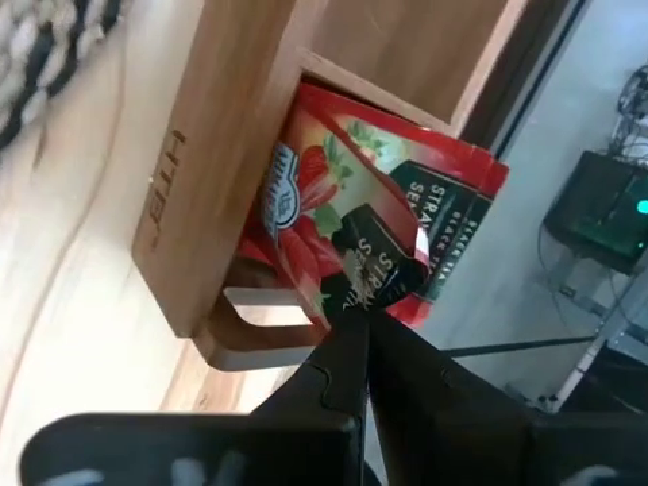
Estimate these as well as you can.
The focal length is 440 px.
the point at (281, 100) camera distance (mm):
104
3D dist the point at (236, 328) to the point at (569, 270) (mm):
3042
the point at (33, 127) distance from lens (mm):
115
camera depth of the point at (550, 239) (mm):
2393
